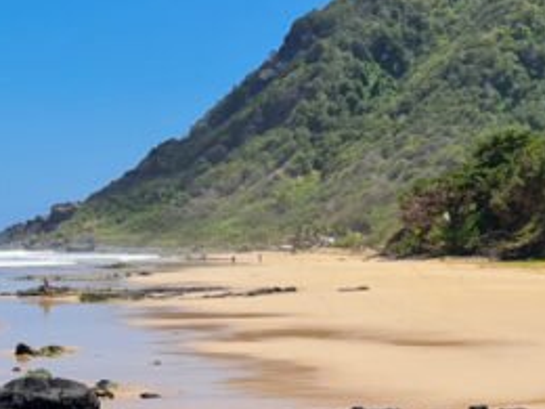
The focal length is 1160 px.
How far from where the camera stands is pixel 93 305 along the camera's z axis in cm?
4677

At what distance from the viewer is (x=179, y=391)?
21554 millimetres

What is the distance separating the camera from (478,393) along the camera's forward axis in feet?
66.6

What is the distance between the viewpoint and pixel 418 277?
5972 cm

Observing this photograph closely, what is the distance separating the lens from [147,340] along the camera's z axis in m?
31.8

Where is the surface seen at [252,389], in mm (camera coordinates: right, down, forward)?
(-405, 3459, 21679)

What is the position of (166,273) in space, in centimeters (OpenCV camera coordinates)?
(-735, 475, 7891)

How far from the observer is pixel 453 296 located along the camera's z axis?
147ft

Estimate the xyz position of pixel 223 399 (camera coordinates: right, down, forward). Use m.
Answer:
(-0.90, 3.44, 20.39)

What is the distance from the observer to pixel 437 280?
57.1 meters

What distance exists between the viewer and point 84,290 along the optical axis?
183 ft

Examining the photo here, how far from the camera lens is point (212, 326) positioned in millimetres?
36217
